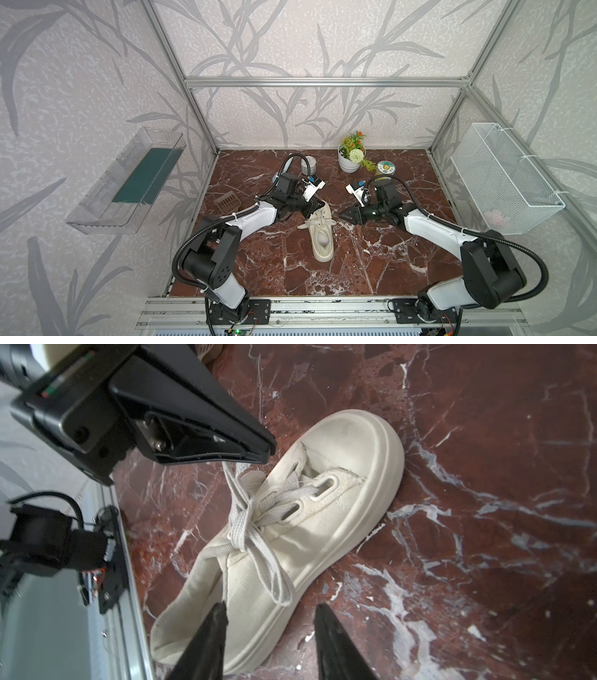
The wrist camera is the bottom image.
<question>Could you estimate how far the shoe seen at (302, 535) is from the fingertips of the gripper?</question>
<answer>0.084 m from the fingertips.</answer>
